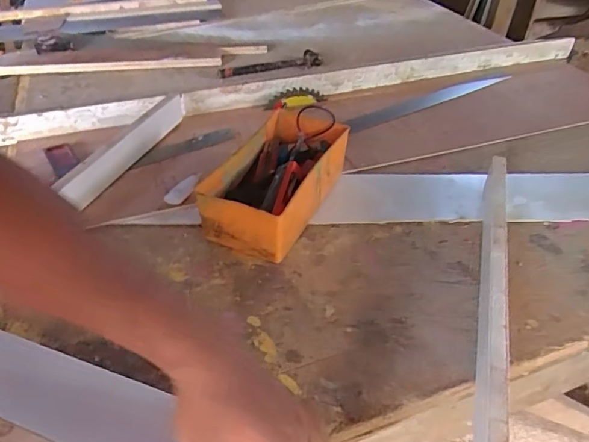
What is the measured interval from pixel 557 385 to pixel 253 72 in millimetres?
840

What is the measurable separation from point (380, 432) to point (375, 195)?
357 millimetres

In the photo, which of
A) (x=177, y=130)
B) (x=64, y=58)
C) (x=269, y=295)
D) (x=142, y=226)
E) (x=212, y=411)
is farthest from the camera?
(x=64, y=58)

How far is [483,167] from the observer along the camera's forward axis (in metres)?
0.828

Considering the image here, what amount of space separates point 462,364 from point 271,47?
91.7 centimetres

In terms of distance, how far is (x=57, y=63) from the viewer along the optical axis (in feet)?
3.708

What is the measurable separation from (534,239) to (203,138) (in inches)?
21.90

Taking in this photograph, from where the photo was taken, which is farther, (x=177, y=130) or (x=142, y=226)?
(x=177, y=130)

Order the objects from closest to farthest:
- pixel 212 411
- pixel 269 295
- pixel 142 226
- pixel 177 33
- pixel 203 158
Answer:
pixel 212 411
pixel 269 295
pixel 142 226
pixel 203 158
pixel 177 33

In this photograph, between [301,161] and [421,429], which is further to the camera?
[301,161]

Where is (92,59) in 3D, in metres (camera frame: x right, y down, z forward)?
(-0.469, -0.375, 1.118)

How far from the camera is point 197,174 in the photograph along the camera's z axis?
0.750 m

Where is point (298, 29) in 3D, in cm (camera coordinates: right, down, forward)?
(1.1, -53.2, 133.9)

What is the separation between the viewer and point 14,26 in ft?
4.225

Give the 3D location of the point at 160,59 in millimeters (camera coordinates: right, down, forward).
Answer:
(-308, -370, 1105)

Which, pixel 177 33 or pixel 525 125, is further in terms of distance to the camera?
pixel 177 33

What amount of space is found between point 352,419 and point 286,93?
2.242 feet

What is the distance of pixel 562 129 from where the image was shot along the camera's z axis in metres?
0.919

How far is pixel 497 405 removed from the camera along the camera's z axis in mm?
414

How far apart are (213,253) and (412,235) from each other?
0.887ft

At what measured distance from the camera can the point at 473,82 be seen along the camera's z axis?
105.5 cm

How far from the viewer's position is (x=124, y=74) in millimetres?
1092

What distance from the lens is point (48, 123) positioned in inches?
33.00
